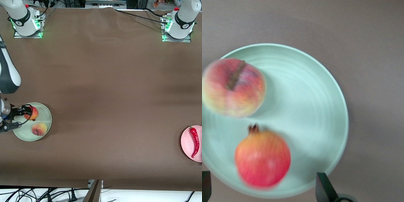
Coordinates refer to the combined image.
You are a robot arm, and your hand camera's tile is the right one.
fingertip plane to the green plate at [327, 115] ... 4.1 in
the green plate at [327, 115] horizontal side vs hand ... right
